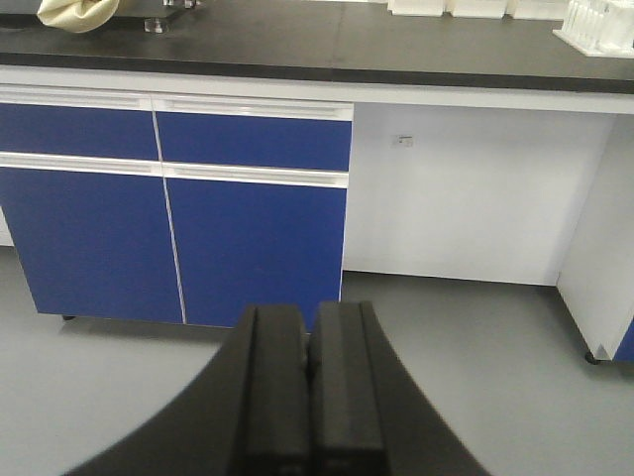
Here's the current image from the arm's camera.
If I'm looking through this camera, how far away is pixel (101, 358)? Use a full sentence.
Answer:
Seen from the camera, pixel (101, 358) lies at a depth of 123.3 cm.
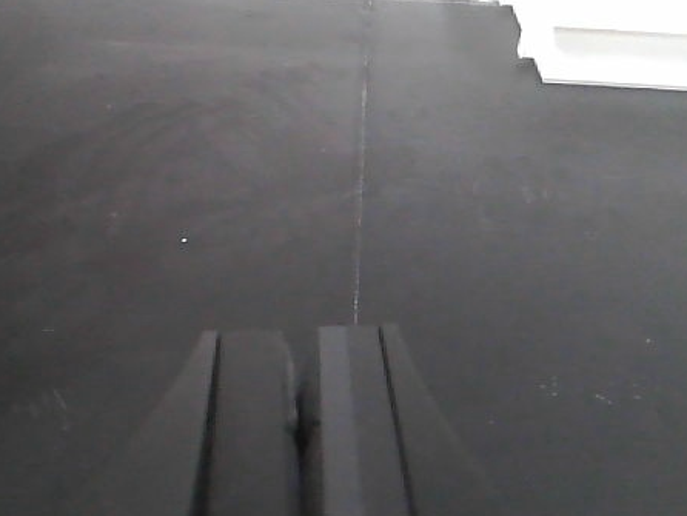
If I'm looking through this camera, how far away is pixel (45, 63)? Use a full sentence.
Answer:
Seen from the camera, pixel (45, 63) lies at a depth of 57.1 cm.
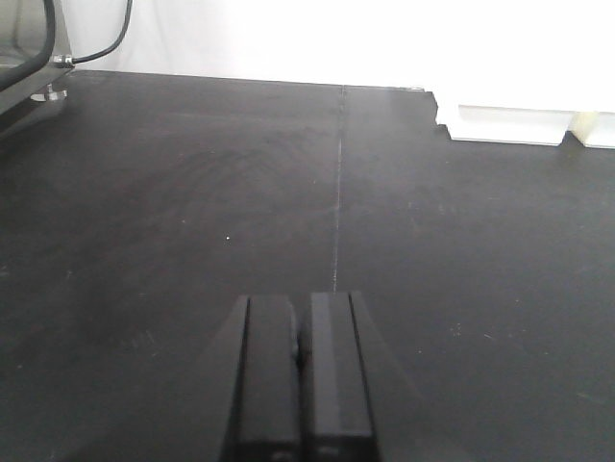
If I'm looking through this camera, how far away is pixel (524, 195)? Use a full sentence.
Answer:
Seen from the camera, pixel (524, 195) lies at a depth of 47.6 cm.
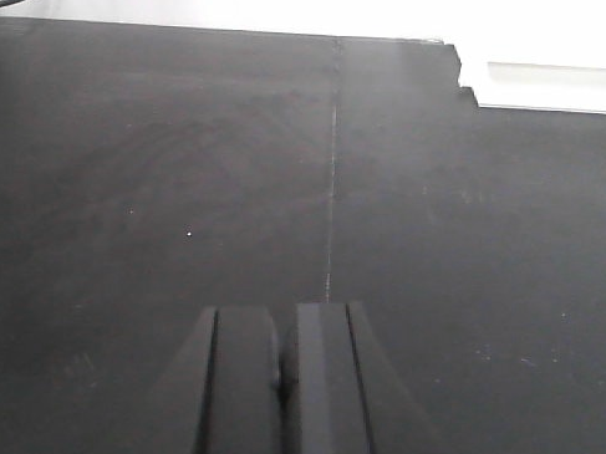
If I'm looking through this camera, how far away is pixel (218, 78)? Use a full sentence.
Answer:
Seen from the camera, pixel (218, 78) lies at a depth of 62.4 cm.
